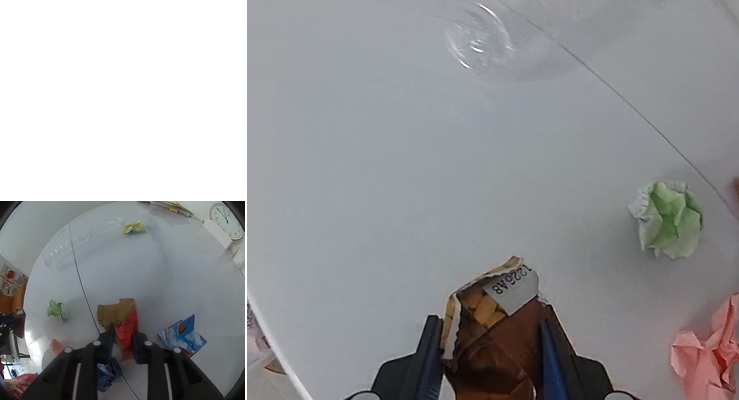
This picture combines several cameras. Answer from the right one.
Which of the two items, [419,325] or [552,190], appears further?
[552,190]

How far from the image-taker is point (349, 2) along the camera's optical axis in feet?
0.75

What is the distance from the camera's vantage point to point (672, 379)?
0.535ft

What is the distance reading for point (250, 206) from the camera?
0.17 meters

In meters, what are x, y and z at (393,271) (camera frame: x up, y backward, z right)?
(-0.032, -0.168, -0.045)

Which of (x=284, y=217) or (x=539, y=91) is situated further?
(x=539, y=91)

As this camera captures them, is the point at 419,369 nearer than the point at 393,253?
Yes

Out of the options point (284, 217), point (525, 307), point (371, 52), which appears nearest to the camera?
point (525, 307)

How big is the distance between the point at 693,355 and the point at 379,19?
0.869ft

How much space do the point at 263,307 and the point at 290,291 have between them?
1.7 cm

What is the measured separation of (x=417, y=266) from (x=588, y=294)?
81 millimetres

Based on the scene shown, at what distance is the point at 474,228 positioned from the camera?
18.0cm

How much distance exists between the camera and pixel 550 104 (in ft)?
0.70

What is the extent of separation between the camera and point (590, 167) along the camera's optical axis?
20.0 cm

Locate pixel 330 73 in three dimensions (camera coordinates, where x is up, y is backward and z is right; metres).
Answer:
(0.076, -0.205, -0.094)

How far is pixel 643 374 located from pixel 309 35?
27.6 cm

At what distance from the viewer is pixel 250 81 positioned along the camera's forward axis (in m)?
0.20

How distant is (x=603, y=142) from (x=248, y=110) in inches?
8.13

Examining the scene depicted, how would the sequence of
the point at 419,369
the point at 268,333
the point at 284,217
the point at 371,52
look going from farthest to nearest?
the point at 371,52 → the point at 284,217 → the point at 268,333 → the point at 419,369

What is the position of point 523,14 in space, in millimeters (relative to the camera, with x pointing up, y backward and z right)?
(125, -239, 20)

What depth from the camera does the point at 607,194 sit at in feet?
0.64

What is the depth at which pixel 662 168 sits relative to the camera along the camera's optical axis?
8.14 inches

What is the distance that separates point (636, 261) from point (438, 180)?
0.11 m
